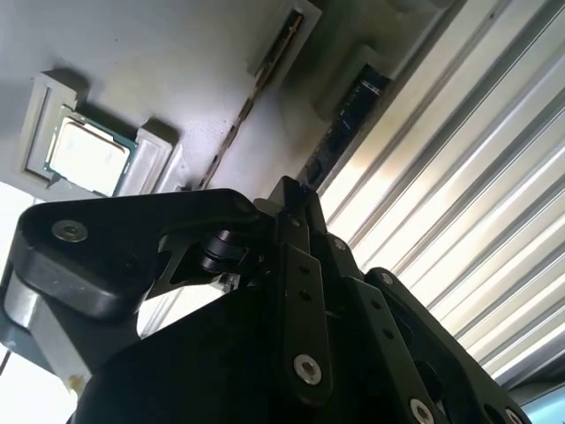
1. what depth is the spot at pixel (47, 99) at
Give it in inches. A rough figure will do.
The camera is 6 in from the spot at pixel (47, 99).
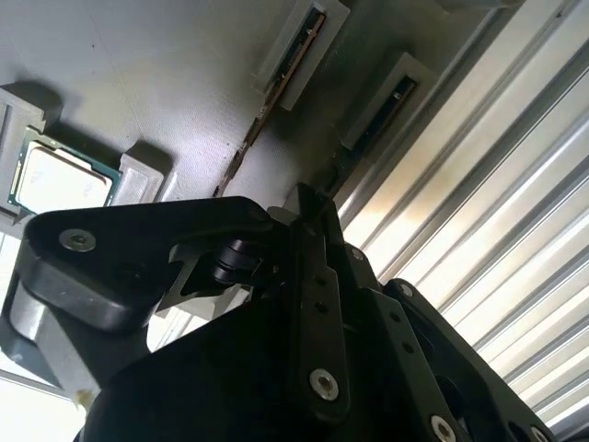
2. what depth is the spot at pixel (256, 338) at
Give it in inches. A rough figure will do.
The camera is 3 in from the spot at pixel (256, 338).
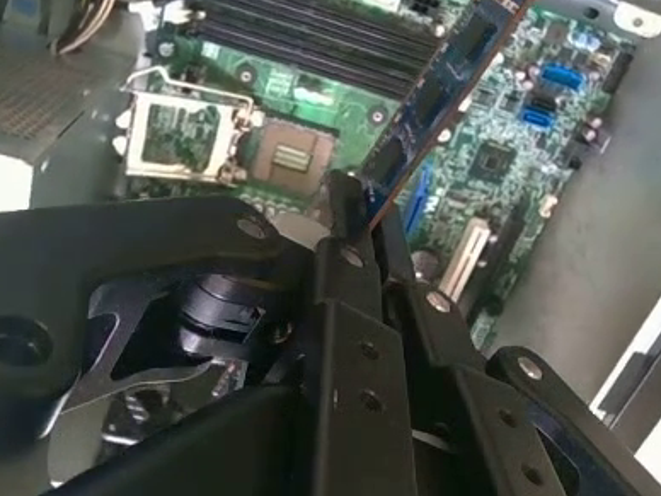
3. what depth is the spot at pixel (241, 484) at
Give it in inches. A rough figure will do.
The camera is 3 in from the spot at pixel (241, 484).
